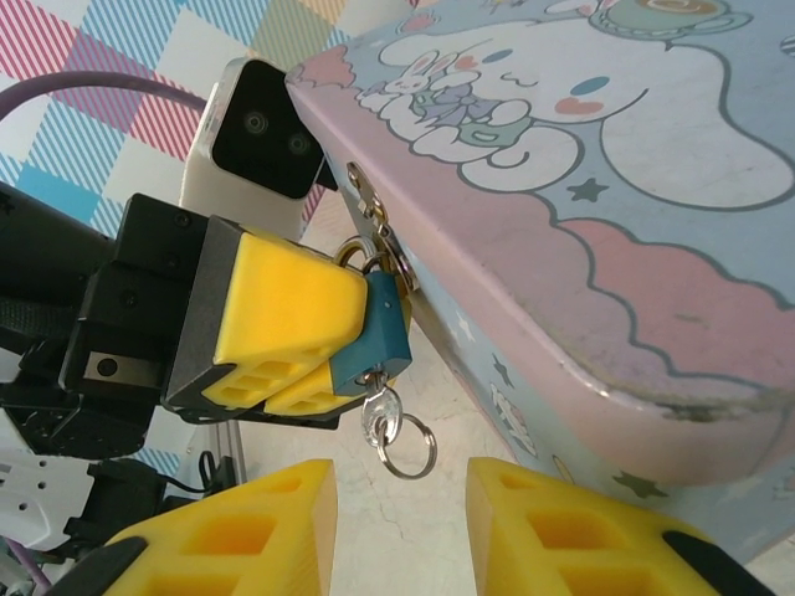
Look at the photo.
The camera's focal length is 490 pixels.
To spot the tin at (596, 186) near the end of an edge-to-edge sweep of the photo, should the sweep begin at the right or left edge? left
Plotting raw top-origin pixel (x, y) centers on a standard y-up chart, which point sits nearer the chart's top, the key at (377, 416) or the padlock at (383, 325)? the key
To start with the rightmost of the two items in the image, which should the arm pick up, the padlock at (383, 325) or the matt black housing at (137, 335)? the padlock
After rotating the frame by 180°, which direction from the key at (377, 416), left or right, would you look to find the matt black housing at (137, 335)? right
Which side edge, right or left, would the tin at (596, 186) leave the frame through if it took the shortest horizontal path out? right
